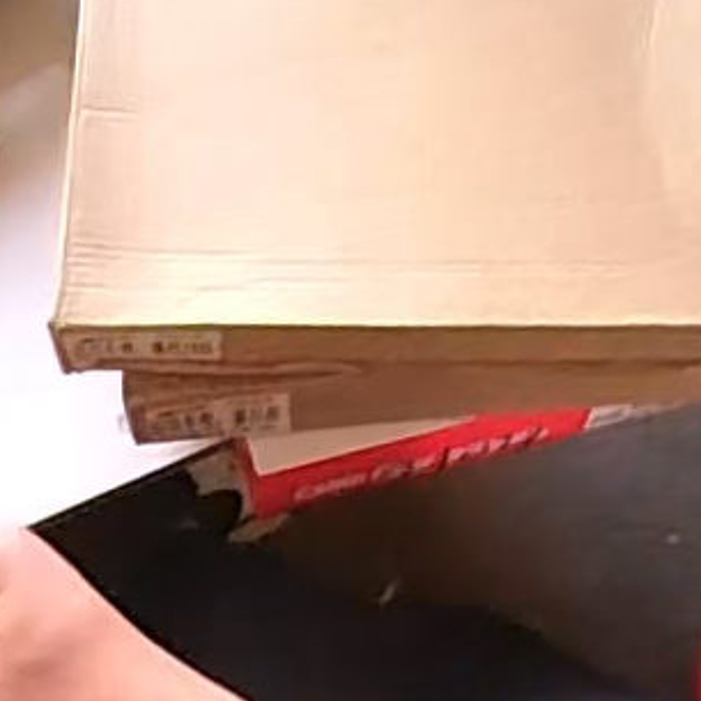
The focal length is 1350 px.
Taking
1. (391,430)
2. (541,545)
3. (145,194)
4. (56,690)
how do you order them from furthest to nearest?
(541,545)
(391,430)
(145,194)
(56,690)

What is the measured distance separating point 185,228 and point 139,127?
43 mm

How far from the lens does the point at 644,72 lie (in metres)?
0.492

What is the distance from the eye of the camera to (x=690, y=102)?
48.1 cm

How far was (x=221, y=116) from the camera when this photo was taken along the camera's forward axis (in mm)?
466

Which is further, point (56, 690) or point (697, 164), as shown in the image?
point (697, 164)

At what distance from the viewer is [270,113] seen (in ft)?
1.554

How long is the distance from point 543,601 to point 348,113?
62.0 centimetres

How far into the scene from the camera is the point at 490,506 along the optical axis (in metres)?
1.017

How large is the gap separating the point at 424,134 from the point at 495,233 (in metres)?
0.049

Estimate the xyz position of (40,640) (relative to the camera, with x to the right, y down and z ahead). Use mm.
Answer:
(-91, 85, 388)

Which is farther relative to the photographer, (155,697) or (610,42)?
(610,42)

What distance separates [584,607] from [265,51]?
642mm

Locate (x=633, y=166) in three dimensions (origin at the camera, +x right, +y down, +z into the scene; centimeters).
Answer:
(9.6, -6.3, 47.1)

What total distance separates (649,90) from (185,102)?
0.164 metres

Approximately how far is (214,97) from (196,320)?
3.45 inches

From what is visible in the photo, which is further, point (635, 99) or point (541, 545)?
point (541, 545)

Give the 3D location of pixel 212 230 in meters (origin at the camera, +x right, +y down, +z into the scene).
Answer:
(-0.045, -0.039, 0.439)

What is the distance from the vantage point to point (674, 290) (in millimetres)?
441

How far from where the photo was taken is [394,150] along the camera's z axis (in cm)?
47.3

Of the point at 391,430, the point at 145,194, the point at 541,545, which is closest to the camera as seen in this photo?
the point at 145,194

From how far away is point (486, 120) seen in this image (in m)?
0.488

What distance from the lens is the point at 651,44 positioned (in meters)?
0.498
